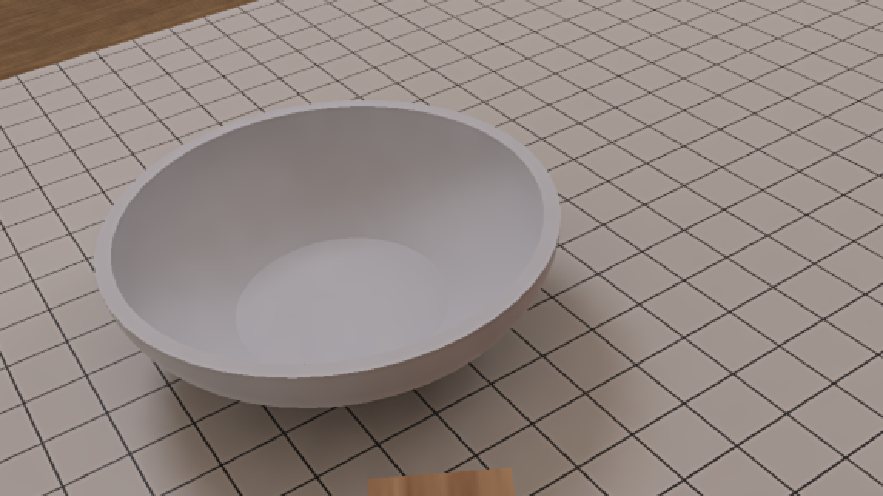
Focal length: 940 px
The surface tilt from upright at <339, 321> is 90 deg.
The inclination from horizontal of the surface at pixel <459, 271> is 30 deg.
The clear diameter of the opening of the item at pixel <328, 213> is 5.2 inches.
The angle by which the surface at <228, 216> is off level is 42 deg.
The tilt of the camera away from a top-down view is 53 deg.
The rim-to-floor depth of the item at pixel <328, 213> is 1.4 inches.
